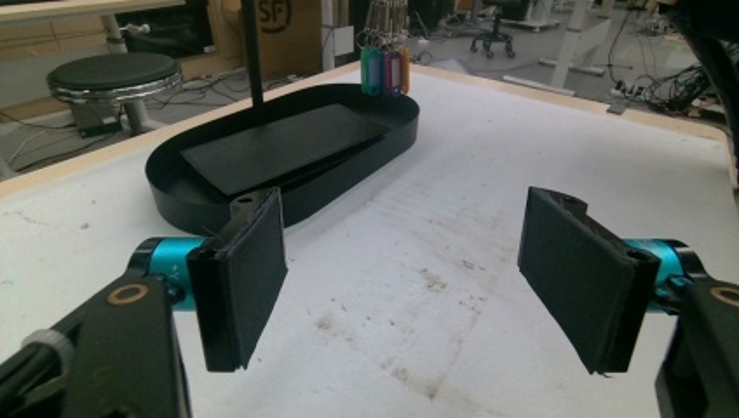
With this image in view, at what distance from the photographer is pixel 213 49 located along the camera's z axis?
255.7 cm

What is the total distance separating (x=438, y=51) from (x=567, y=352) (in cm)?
340.7

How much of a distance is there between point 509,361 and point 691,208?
25.3 centimetres

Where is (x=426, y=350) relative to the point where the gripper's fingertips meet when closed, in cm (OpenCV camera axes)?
(2.1, 7.0, 9.1)

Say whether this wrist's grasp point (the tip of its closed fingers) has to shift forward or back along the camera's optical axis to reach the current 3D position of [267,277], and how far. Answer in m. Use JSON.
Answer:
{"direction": "back", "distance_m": 0.023}

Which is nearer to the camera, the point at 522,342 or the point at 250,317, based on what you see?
the point at 250,317

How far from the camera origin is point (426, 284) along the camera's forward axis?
0.24m

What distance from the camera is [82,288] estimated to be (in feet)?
0.77

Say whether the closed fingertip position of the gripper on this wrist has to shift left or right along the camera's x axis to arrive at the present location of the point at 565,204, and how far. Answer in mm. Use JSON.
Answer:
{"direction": "right", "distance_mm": 39}

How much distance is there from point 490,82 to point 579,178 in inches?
11.69

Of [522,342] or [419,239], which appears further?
[419,239]

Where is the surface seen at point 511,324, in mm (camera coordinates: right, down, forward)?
(83, 68, 221)

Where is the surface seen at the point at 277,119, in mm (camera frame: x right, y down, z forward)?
(-104, -102, 428)

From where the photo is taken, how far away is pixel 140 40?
84.50 inches

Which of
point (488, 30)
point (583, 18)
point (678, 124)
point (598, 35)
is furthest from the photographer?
point (488, 30)

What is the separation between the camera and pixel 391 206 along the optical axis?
0.31 meters

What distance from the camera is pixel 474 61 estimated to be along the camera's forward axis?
10.107 feet

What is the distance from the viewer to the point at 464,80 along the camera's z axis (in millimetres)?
604

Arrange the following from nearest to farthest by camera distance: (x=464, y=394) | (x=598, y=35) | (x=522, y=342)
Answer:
(x=464, y=394), (x=522, y=342), (x=598, y=35)

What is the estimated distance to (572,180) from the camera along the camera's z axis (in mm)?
358

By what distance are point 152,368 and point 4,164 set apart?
6.033 feet

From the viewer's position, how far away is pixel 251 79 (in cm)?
37.7

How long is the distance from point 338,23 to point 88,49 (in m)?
1.23

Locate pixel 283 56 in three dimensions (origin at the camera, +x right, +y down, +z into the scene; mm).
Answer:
(-572, -1010, 2497)

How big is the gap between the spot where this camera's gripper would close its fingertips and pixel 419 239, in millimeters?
171

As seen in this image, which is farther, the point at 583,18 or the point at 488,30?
the point at 488,30

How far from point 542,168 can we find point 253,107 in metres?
0.30
